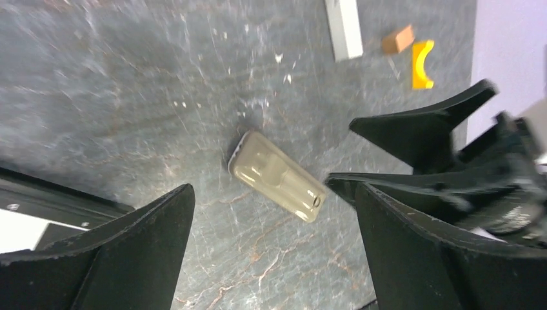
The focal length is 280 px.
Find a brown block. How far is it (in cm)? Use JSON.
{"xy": [397, 41], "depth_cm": 40.2}
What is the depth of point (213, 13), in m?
0.250
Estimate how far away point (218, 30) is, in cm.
25.5
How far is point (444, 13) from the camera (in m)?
0.550
